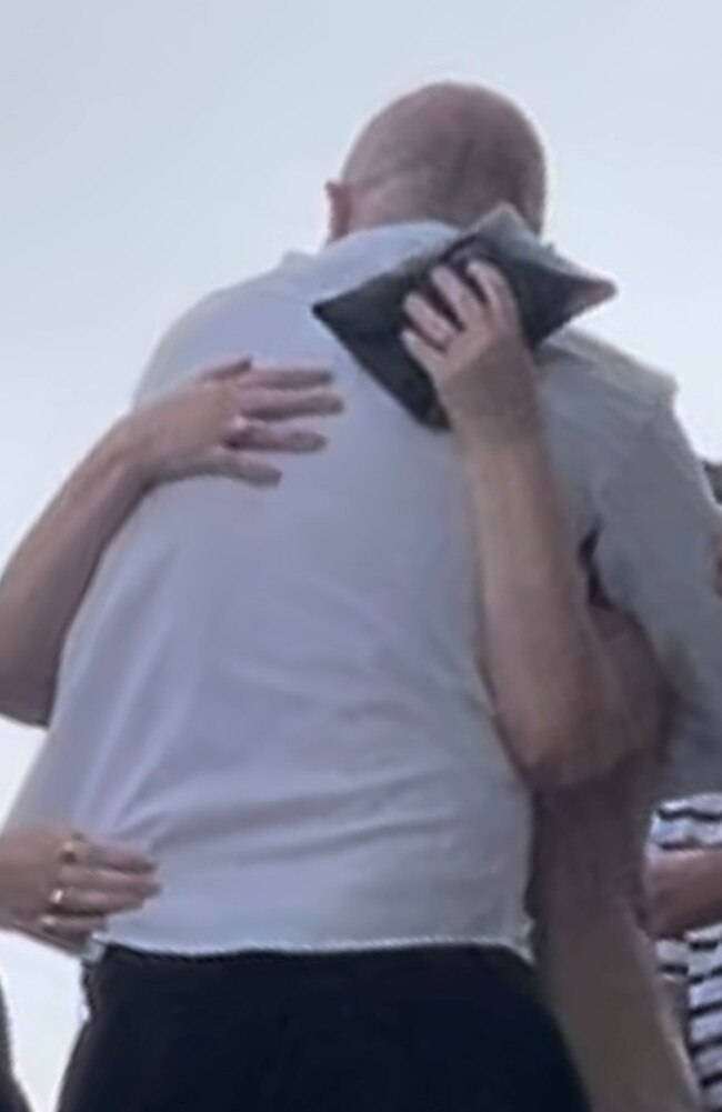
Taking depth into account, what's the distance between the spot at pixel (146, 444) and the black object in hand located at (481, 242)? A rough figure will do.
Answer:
~0.3 metres
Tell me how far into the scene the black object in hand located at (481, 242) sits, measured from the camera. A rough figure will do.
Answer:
~2.9 metres
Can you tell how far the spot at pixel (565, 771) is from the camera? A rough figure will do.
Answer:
~2.8 metres
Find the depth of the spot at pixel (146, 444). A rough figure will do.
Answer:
~2.9 metres
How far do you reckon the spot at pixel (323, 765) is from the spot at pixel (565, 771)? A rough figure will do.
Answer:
~0.2 metres
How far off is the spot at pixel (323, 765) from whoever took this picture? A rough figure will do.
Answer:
~2.7 metres
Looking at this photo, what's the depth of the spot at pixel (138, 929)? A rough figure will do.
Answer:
~2.8 metres
